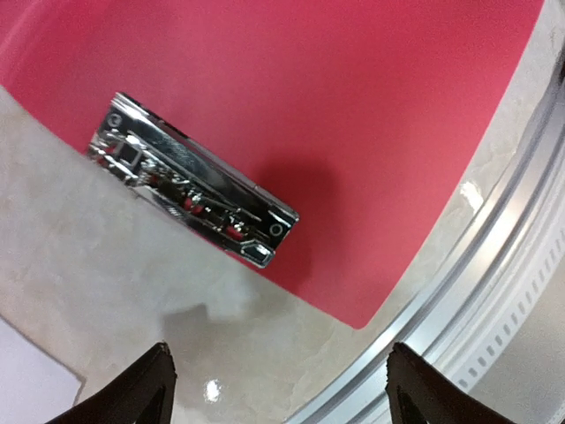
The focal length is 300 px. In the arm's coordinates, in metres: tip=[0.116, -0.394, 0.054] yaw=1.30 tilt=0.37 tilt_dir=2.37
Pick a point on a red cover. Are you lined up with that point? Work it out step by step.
Red cover: pixel (354, 108)
Where the gripper would land: (262, 302)
Offset right in the image ≈ 0.044 m
Offset up in the image ≈ 0.094 m
Image right, in the arm's axes = (cos(yaw), sin(yaw)) = (cos(1.30), sin(1.30)) = (0.267, 0.964)
Image up, in the arm's axes = (-sin(yaw), cos(yaw)) = (-0.964, 0.267)
Move = offset right × image right + offset up × image up = 0.044 × (0.267, 0.964) + 0.094 × (-0.964, 0.267) = (-0.079, 0.068) m
New position = tip + move = (0.116, -0.394) + (-0.079, 0.068) = (0.037, -0.326) m
Length of the move = √((-0.079)² + 0.068²) = 0.104 m
Lined up (within 0.02 m)? 0.104 ≥ 0.02, so no
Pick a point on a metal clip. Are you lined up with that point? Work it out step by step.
Metal clip: pixel (160, 163)
Where the gripper would land: (262, 302)
Offset right in the image ≈ -0.045 m
Offset up in the image ≈ 0.068 m
Image right, in the arm's axes = (cos(yaw), sin(yaw)) = (cos(1.30), sin(1.30)) = (0.267, 0.964)
Image up, in the arm's axes = (-sin(yaw), cos(yaw)) = (-0.964, 0.267)
Move = offset right × image right + offset up × image up = -0.045 × (0.267, 0.964) + 0.068 × (-0.964, 0.267) = (-0.078, -0.025) m
New position = tip + move = (0.116, -0.394) + (-0.078, -0.025) = (0.038, -0.419) m
Length of the move = √((-0.078)² + (-0.025)²) = 0.082 m
Lined up (within 0.02 m)? 0.082 ≥ 0.02, so no
